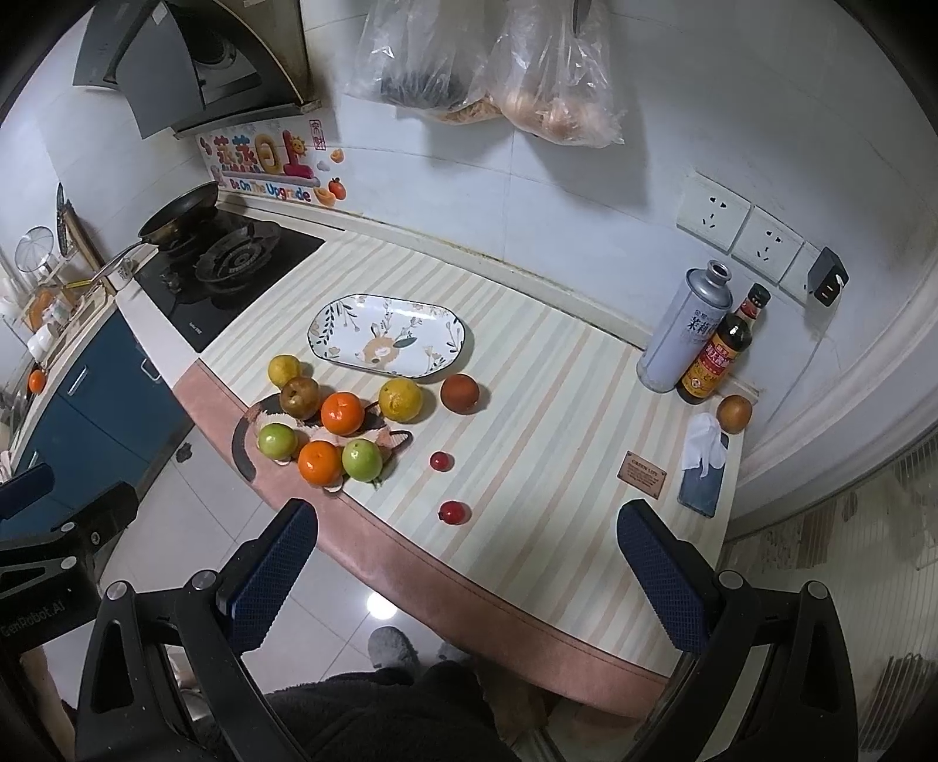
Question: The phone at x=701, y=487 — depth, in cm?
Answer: 45.9 centimeters, roughly.

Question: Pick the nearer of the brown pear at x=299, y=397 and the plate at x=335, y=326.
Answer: The brown pear is closer.

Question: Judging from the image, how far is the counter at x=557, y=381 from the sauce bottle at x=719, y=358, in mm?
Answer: The distance is about 264 millimeters.

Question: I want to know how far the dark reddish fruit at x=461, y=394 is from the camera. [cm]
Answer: The camera is 50.3 centimeters from the dark reddish fruit at x=461, y=394.

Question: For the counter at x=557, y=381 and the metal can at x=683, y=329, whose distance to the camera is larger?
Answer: The counter sits farther back.

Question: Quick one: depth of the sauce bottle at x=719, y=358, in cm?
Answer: 44.6 centimeters.

